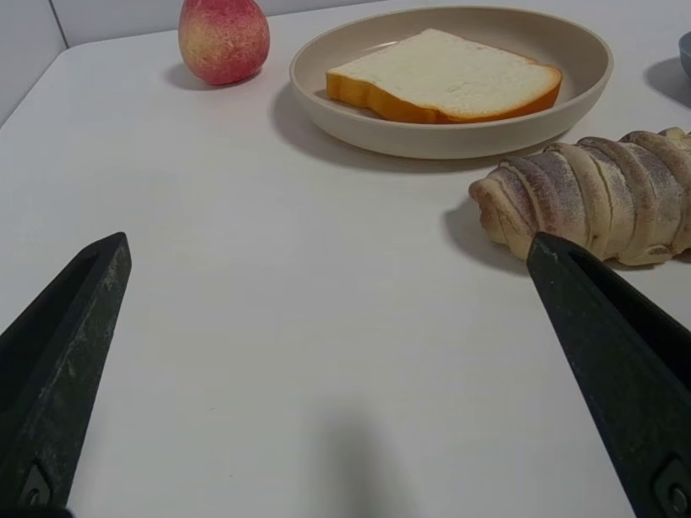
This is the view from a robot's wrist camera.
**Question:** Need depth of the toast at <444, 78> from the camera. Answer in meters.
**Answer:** 0.372

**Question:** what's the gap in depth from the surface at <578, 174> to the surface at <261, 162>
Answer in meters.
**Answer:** 0.103

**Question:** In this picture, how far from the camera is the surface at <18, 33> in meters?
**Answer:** 0.475

